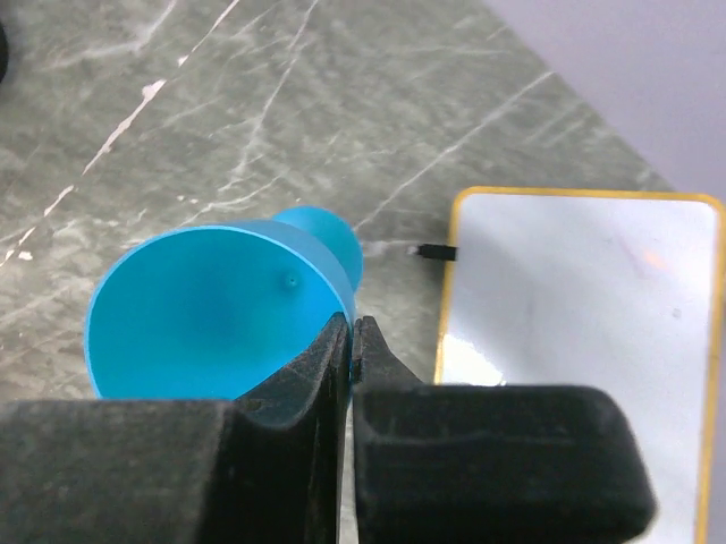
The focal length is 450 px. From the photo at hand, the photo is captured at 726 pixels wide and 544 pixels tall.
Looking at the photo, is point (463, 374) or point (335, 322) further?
point (463, 374)

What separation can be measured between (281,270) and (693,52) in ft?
1.30

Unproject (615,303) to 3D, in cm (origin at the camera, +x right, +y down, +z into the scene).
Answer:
(19.7, 2.8, 35.8)

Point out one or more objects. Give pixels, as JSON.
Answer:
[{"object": "blue wine glass", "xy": [204, 312]}]

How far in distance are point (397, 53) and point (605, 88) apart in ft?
0.72

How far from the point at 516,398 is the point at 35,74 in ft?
1.46

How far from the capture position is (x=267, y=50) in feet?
1.29

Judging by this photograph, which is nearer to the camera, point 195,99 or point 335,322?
point 335,322

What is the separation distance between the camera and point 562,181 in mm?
470

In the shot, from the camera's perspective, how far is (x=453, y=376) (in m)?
0.40

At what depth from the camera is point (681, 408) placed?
0.34 meters

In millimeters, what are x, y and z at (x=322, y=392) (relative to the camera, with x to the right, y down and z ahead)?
(-9, 23, 81)

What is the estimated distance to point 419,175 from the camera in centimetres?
42.7

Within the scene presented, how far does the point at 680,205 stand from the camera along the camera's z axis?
1.142 ft

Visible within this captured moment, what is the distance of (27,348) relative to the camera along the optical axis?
13.27 inches

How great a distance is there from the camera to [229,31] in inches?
15.13

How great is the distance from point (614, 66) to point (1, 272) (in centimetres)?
56.1

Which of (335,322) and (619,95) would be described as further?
(619,95)
